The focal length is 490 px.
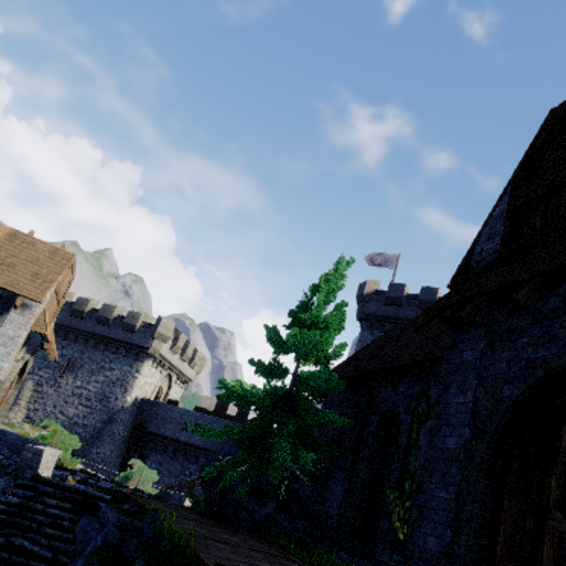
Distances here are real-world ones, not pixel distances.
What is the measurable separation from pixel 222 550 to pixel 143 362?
35482 mm

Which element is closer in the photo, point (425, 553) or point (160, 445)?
point (425, 553)

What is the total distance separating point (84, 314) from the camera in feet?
147

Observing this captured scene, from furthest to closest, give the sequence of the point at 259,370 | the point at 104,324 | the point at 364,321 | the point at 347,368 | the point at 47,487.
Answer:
the point at 104,324
the point at 364,321
the point at 347,368
the point at 259,370
the point at 47,487

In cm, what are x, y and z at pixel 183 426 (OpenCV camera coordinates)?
(-805, 1202, 4066)

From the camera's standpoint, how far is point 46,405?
42455 millimetres

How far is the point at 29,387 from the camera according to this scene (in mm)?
43275

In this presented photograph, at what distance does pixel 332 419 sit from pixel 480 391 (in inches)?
319

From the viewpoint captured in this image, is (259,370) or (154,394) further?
(154,394)

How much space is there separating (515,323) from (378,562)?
8.18m

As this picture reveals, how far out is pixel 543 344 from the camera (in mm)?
6514

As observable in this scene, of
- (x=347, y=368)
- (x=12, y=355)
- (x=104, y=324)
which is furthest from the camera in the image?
(x=104, y=324)

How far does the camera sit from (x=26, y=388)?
43.2 metres

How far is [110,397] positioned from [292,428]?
102 ft

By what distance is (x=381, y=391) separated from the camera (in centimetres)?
1611

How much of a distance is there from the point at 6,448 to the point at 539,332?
692 inches

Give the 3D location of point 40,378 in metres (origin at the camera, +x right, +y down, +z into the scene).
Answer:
(-20.51, 8.33, 43.65)

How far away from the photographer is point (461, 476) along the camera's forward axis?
6.85 m

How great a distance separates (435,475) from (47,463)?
11.6 metres

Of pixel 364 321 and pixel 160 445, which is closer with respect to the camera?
pixel 364 321

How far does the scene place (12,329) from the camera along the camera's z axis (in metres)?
22.3

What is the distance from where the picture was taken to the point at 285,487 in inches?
617

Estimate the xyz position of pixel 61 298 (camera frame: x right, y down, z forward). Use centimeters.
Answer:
(-1170, 98, 2746)
